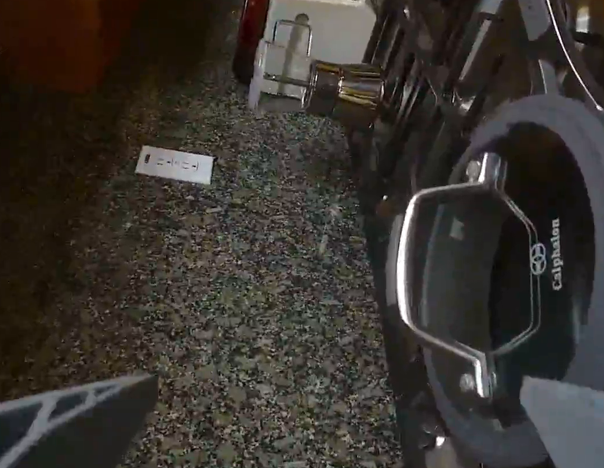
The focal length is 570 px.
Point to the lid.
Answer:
(516, 270)

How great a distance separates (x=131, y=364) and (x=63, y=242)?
201 millimetres

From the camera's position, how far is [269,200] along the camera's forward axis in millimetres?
871

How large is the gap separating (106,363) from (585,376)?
537 mm

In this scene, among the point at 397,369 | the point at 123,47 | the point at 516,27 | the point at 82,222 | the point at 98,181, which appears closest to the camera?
the point at 516,27

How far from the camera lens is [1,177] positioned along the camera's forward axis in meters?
0.766

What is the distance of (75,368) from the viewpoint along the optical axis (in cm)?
59.0

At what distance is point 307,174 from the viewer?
0.944 m

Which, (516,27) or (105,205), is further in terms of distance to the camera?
(105,205)

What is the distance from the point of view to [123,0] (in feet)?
3.400

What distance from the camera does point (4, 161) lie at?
78.8 cm

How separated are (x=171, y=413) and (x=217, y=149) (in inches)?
18.82

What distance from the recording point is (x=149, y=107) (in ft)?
3.201

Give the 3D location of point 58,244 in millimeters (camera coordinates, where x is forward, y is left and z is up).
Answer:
(705, 306, -14)

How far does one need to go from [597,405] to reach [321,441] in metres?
0.547

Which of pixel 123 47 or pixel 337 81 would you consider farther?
pixel 123 47

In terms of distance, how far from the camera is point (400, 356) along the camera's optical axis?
592 millimetres

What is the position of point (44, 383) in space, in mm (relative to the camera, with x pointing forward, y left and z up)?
(569, 265, -154)
